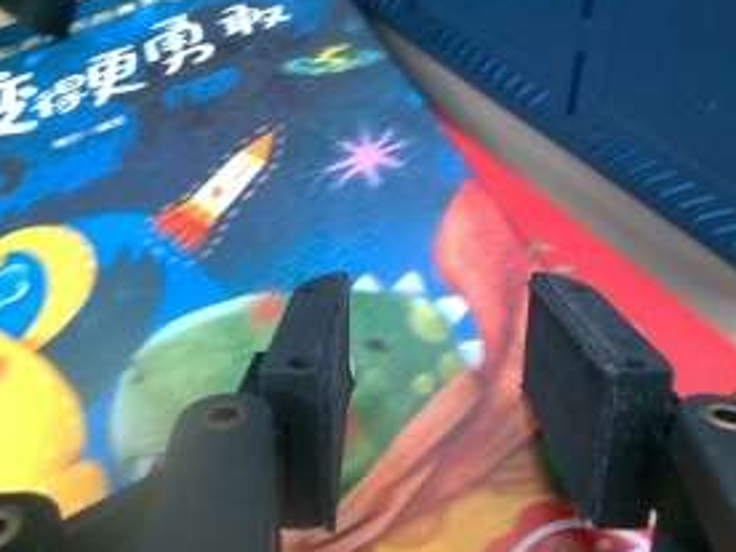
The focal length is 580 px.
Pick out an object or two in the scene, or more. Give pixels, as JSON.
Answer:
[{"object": "red book", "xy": [625, 308]}]

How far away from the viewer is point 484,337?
106mm

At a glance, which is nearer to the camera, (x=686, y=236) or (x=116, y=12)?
(x=686, y=236)

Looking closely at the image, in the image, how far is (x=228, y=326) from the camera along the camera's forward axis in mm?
121

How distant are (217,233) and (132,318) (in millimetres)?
30

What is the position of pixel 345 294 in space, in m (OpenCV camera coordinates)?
(-0.004, 0.003, 0.094)

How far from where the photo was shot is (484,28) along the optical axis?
20.4 cm

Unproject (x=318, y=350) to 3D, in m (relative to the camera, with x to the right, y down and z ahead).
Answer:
(-0.006, 0.010, 0.075)

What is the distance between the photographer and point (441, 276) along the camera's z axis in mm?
120

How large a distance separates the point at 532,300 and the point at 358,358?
0.03 metres

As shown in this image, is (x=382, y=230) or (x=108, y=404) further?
(x=382, y=230)

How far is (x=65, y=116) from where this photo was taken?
19.2 cm

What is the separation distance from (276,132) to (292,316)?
0.10m

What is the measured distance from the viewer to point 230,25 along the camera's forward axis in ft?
0.68

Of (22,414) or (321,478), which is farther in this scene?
(22,414)

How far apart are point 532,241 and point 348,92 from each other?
0.256ft

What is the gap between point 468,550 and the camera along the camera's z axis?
0.08 metres

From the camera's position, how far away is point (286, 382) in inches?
2.79
